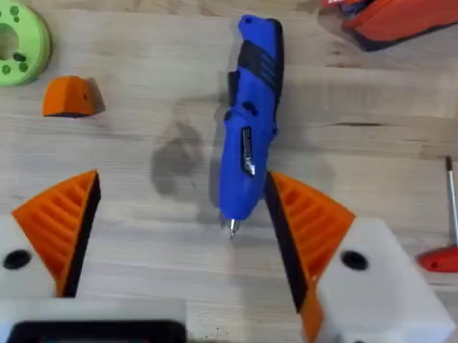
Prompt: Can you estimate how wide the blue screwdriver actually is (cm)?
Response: 5.3 cm

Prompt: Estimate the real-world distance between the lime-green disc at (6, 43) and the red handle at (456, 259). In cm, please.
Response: 53.8 cm

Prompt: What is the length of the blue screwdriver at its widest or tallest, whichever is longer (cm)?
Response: 21.2 cm

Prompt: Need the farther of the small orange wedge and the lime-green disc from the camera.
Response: The lime-green disc

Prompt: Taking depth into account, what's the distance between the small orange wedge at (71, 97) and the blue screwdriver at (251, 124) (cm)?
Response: 17.1 cm

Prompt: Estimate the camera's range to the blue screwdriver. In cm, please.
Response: 33.8 cm

